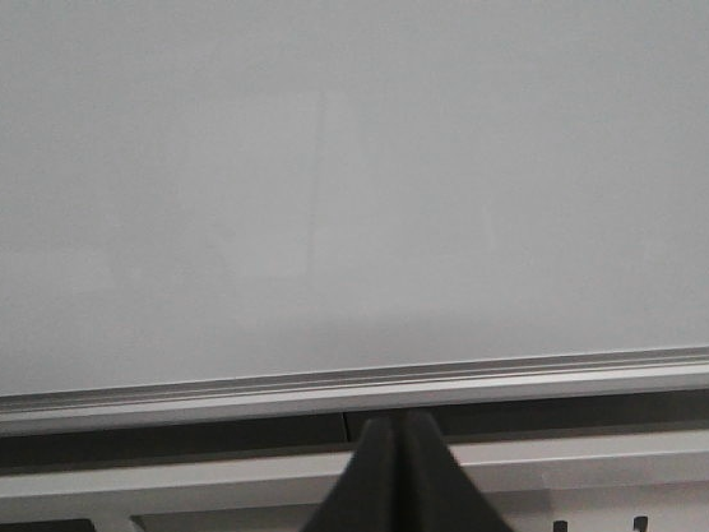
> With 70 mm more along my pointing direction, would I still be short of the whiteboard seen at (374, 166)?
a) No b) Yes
b
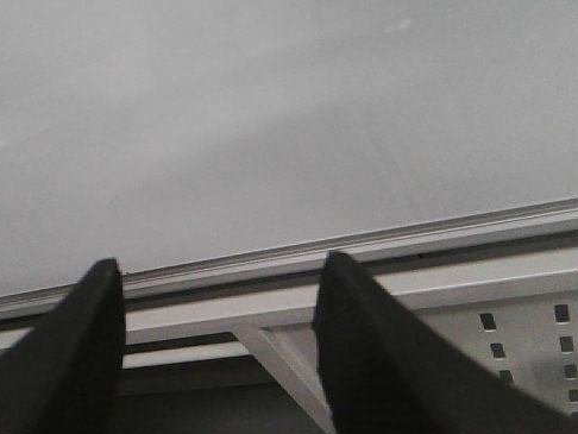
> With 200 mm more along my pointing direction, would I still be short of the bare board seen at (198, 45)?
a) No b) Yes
a
